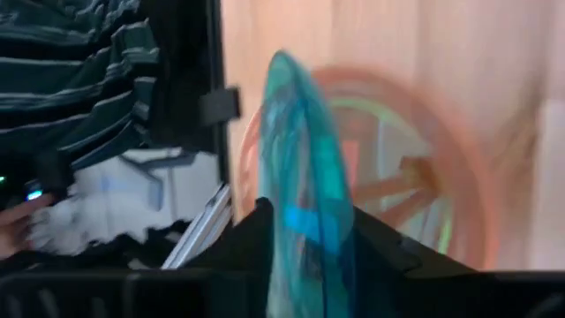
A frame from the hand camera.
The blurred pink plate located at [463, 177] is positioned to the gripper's right.
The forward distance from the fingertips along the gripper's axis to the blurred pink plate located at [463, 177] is 0.025 m.
